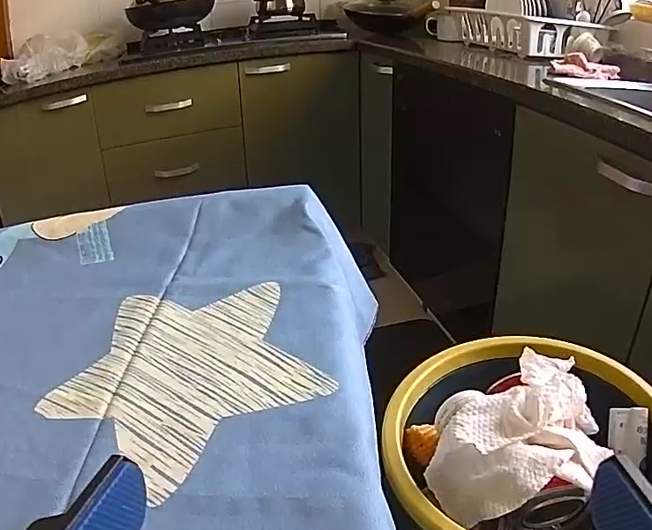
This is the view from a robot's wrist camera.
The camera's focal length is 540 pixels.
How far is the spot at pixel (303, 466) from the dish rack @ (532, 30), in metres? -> Roughly 1.241 metres.
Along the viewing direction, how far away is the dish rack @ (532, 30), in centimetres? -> Roughly 118.1 centimetres.
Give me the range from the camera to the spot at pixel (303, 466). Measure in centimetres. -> Roughly 28.9 centimetres.
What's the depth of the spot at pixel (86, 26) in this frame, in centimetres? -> Roughly 182.9 centimetres.
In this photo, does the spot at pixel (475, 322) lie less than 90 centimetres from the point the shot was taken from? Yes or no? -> No.
